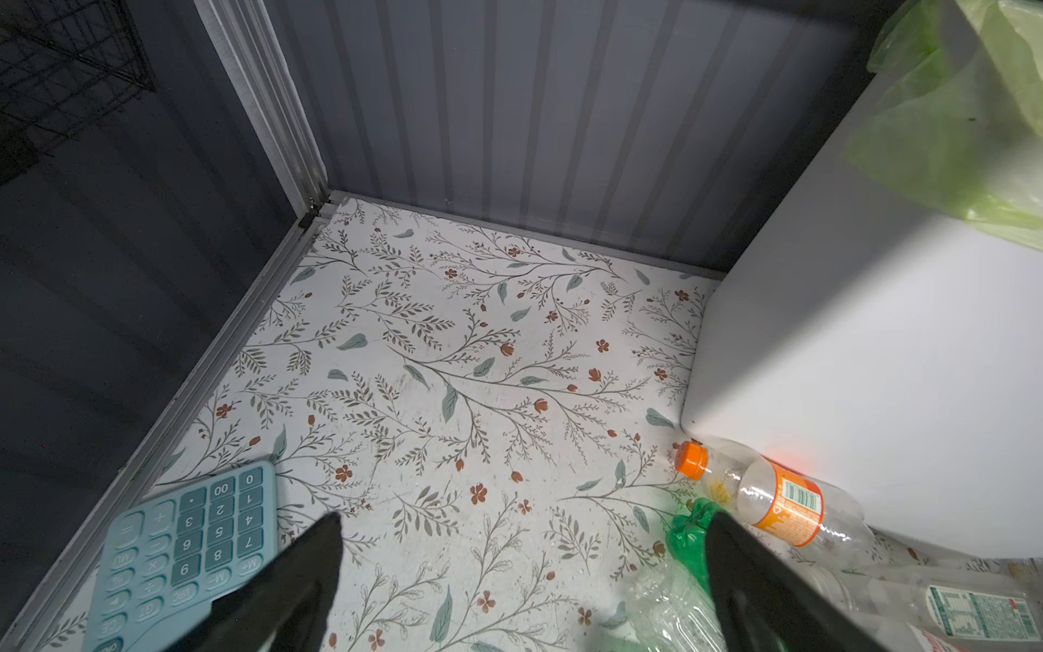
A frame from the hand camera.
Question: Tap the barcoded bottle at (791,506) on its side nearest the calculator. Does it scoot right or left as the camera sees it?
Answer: Right

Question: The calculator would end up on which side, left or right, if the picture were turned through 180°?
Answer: Right

